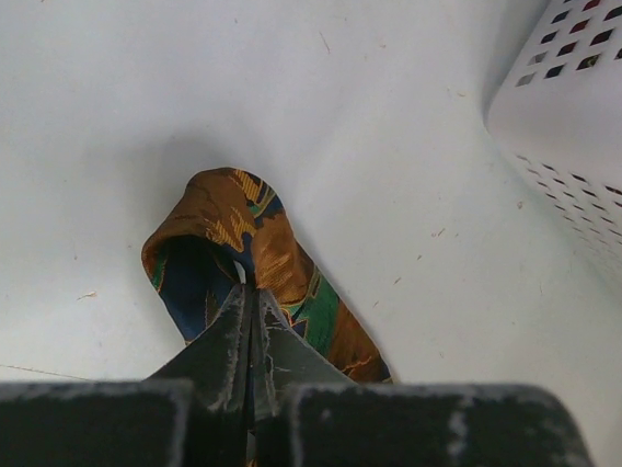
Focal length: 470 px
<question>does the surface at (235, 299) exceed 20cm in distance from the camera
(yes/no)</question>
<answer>No.</answer>
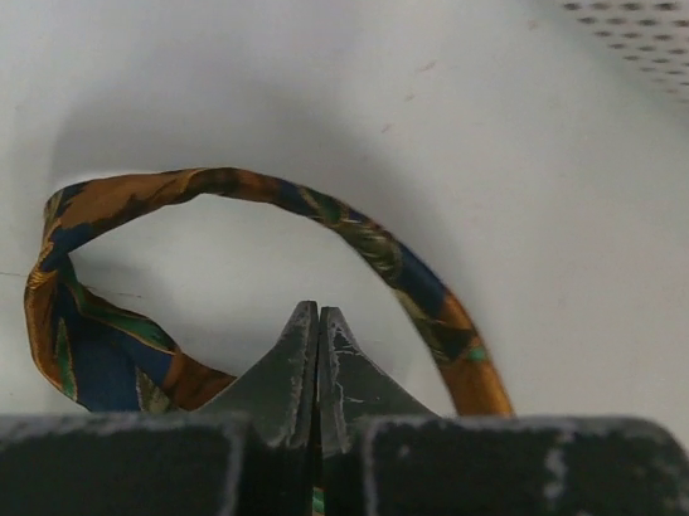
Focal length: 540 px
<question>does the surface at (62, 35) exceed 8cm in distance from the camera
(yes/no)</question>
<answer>Yes.</answer>
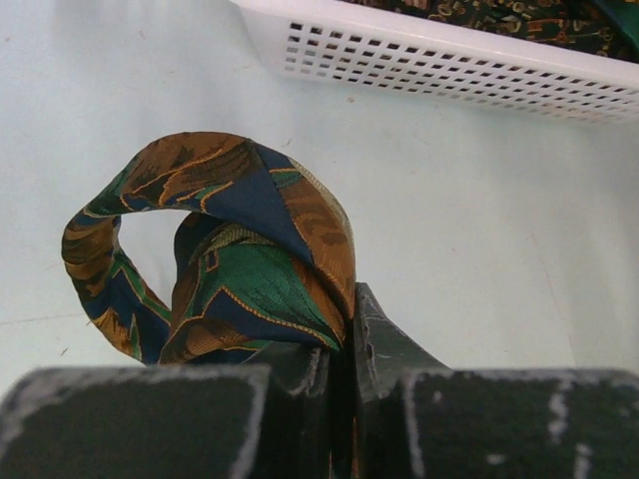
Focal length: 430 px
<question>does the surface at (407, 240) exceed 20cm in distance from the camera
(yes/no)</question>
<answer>Yes.</answer>
